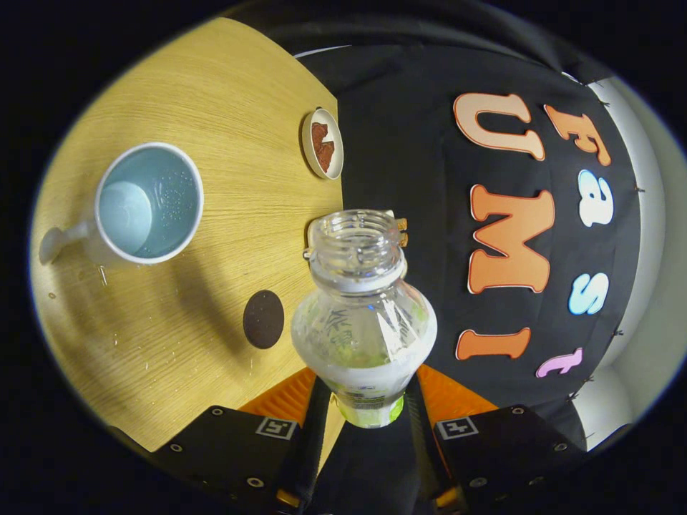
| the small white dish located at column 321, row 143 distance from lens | 532 mm |
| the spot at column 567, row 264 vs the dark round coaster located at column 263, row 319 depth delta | 157 mm |
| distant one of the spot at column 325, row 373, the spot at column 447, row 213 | the spot at column 447, row 213 |
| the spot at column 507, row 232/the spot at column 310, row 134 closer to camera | the spot at column 310, row 134 |
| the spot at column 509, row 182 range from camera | 536 mm |
